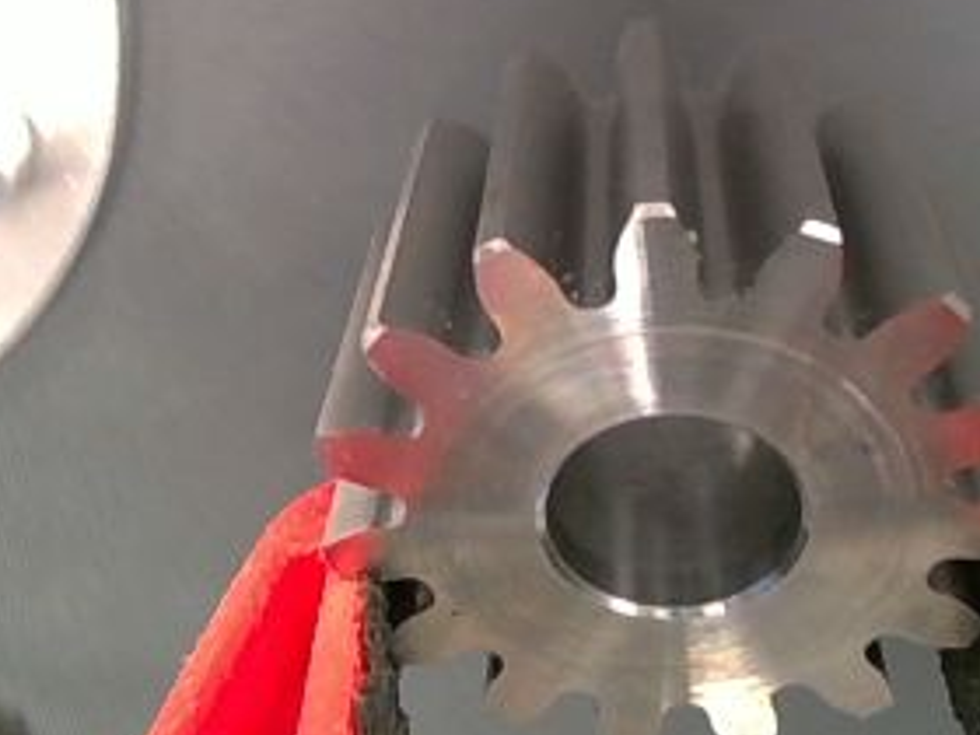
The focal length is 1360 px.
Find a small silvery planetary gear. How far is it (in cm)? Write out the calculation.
Position in the image: (670, 418)
Edge pixels: (598, 712), (797, 88)
Size in the image = √((797 − 598)² + (712 − 88)²) = 655 px
True size ≈ 4.1 cm
Depth = focal length × true size / size in the image = 1360 × 4.1 / 655 = 8.5 cm
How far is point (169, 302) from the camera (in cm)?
18.0
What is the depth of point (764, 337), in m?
0.073
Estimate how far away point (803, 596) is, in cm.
8.1
